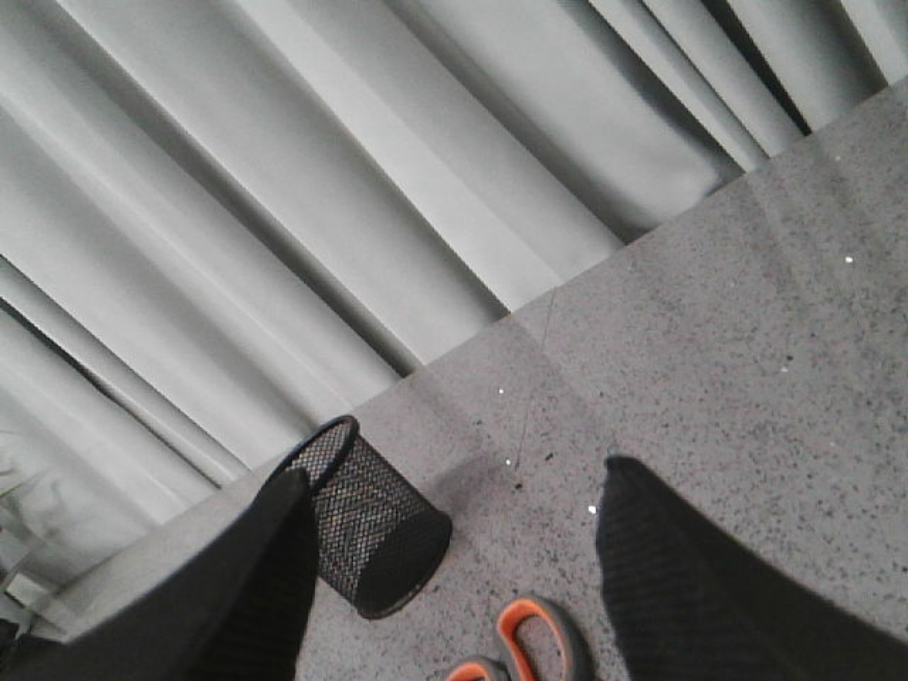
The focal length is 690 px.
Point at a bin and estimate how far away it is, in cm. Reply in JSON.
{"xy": [372, 538], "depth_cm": 40.6}
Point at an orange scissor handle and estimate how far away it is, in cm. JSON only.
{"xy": [532, 639], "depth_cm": 32.8}
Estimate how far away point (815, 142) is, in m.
0.51
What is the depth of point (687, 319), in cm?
44.7
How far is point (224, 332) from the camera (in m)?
0.81
